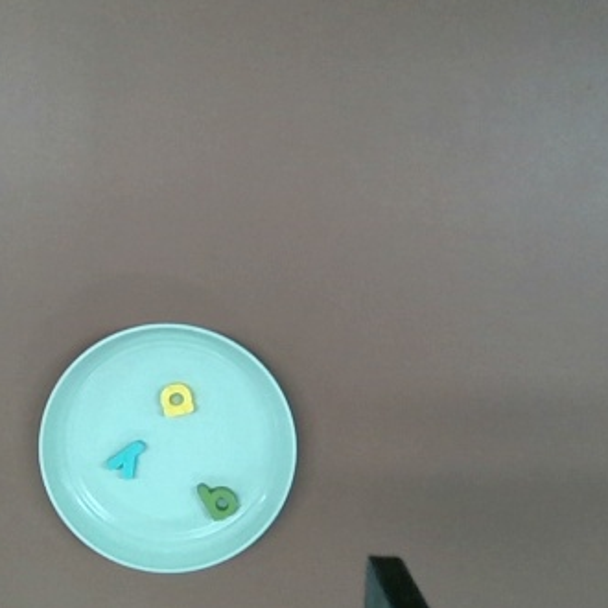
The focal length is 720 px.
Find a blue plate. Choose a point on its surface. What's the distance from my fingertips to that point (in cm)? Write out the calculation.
Where the fingertips would meet: pixel (162, 572), depth ≈ 16.4 cm
Blue plate: pixel (164, 479), depth ≈ 57.3 cm
Forward = object depth - fingertip depth = 57.3 - 16.4 = 40.9 cm
Right of the fingertips ≈ -2.5 cm
Down from the fingertips ≈ 7.5 cm
Straight-line distance = √(forward² + right² + down²) = √(40.9² + (-2.5)² + 7.5²) = 41.7 cm
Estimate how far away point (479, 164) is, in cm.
54.4
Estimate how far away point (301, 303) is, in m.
0.56
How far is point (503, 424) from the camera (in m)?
0.57
